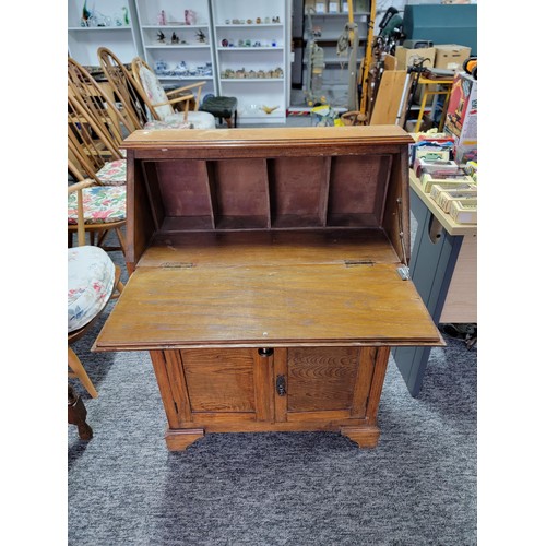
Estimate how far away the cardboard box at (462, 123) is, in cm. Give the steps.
Opposite edges: (461, 72), (460, 163)
Physical size ~ 33.7 cm
Size in pixels = sqrt((461 - 460)**2 + (163 - 72)**2) = 91 px
Focal length ~ 370 px
Distance = focal length * physical size / size in pixels = 370 * 33.7 / 91 = 137.0 cm
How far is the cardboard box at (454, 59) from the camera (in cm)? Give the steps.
Opposite edges: (435, 57), (469, 57)
Physical size ~ 35.5 cm
Size in pixels = 469 - 435 = 34 px
Distance = focal length * physical size / size in pixels = 370 * 35.5 / 34 = 386.3 cm
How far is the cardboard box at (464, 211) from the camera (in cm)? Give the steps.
Opposite edges: (449, 211), (477, 211)
Physical size ~ 8.0 cm
Size in pixels = 477 - 449 = 28 px
Distance = focal length * physical size / size in pixels = 370 * 8.0 / 28 = 105.7 cm
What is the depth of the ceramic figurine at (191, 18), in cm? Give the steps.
Opposite edges: (190, 9), (190, 25)
Physical size ~ 17.6 cm
Size in pixels = 25 - 9 = 16 px
Distance = focal length * physical size / size in pixels = 370 * 17.6 / 16 = 407.0 cm
